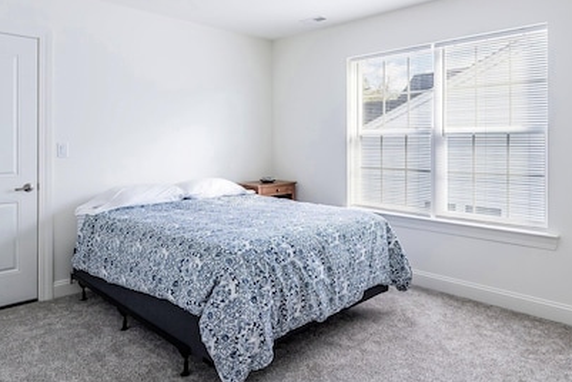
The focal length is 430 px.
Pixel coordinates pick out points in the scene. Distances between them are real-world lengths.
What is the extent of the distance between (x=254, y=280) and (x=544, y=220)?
219 cm

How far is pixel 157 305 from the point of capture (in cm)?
263

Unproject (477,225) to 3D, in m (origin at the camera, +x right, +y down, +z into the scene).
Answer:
(1.52, 0.27, 3.33)

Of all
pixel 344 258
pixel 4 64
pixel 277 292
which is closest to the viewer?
pixel 277 292

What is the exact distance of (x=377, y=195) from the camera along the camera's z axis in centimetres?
417

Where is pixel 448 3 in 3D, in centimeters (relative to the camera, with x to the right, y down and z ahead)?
(134, -155, 333)

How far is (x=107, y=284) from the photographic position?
3167 mm

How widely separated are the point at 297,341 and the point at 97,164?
2.28 meters

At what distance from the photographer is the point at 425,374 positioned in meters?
2.37

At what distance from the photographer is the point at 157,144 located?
4.15m

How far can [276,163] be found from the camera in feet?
16.6

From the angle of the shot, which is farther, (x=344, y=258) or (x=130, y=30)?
(x=130, y=30)

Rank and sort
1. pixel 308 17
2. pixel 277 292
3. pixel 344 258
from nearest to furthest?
pixel 277 292
pixel 344 258
pixel 308 17

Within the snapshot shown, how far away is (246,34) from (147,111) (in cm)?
146

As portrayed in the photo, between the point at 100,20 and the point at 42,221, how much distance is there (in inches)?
68.3

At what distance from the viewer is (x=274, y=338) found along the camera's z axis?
2322mm

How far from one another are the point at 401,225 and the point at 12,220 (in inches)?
125

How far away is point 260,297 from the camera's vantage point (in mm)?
2227

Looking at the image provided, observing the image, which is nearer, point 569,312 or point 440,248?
point 569,312

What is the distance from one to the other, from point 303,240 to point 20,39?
2688mm

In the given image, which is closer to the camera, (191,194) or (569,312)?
(569,312)

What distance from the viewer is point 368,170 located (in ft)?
13.8

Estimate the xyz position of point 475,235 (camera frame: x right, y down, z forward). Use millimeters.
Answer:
(1516, 354, 3358)
